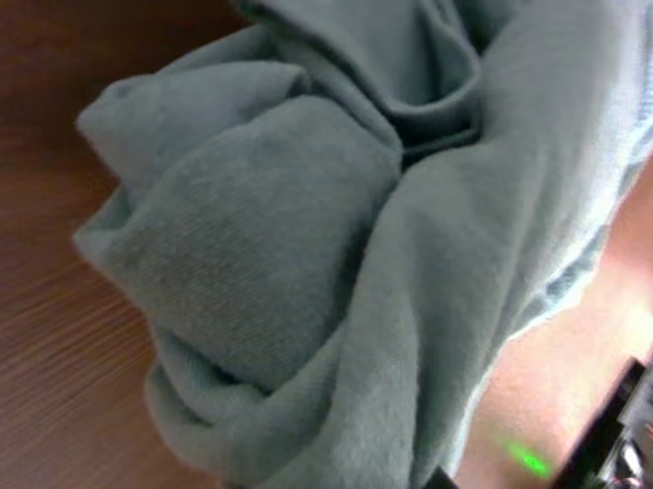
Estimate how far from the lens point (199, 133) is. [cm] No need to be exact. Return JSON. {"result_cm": 9}
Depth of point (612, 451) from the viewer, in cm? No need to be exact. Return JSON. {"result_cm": 44}
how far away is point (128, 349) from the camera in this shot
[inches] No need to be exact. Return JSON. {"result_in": 5}
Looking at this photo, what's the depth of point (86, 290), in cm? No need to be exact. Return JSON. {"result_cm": 11}
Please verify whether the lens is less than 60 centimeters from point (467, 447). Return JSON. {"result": true}
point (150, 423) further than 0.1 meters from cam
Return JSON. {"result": true}
